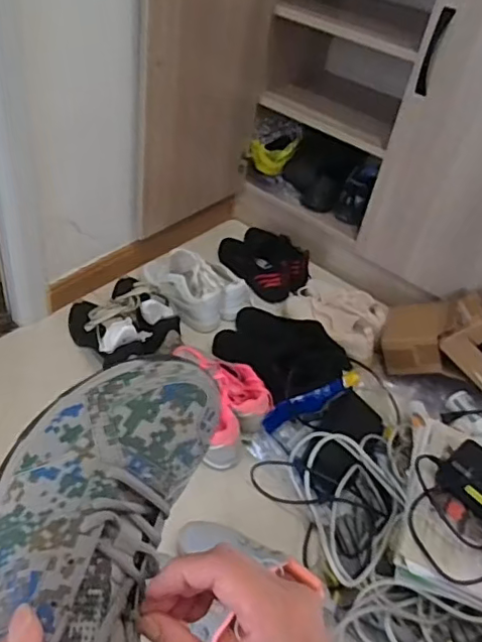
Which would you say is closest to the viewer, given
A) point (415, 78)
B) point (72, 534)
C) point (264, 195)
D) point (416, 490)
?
point (72, 534)

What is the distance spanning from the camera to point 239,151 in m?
1.51

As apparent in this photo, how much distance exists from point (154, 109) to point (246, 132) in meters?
0.38

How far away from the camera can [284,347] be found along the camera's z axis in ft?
3.97

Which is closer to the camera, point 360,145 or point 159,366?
point 159,366

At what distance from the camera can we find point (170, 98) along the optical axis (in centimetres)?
120.1

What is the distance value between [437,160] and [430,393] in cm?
47.2

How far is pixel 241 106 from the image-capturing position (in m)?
1.44

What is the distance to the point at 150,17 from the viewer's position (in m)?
1.05

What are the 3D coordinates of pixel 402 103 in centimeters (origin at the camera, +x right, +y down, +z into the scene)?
(31.7, -43.2, 119.9)

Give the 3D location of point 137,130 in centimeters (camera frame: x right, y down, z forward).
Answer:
(-21.6, -39.0, 119.0)

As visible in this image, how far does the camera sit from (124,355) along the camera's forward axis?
110.8 cm

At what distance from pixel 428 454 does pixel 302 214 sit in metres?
0.78

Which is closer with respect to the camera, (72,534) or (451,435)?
(72,534)

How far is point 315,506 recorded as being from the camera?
974 mm

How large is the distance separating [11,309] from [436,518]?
0.91 m

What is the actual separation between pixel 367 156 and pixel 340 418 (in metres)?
0.65

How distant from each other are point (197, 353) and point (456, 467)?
0.50 metres

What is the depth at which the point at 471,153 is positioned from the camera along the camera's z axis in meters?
1.16

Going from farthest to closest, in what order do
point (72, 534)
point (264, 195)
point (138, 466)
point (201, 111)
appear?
point (264, 195) > point (201, 111) > point (138, 466) > point (72, 534)

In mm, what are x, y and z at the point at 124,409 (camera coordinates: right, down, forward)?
(-67, 51, 326)

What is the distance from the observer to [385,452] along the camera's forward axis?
1.04 meters
